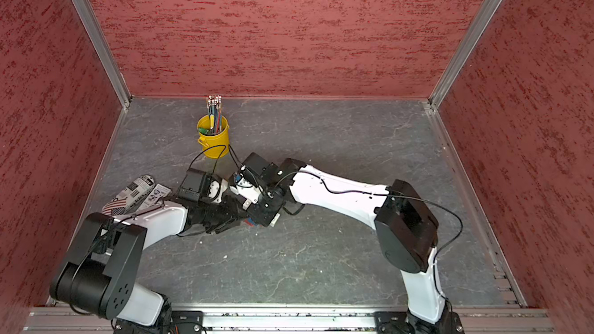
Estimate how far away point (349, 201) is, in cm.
54.6
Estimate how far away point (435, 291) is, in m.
0.600
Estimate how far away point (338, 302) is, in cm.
79.6
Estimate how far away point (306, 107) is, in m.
1.220
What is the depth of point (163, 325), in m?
0.665
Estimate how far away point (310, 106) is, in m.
1.218
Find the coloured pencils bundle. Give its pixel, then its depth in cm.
(215, 109), 97.7 cm
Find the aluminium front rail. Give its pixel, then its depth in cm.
(230, 331), 76.8 cm
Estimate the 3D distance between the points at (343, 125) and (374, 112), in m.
0.139
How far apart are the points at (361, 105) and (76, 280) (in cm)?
103.9
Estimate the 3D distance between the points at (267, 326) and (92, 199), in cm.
65.6
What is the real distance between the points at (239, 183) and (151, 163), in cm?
39.5
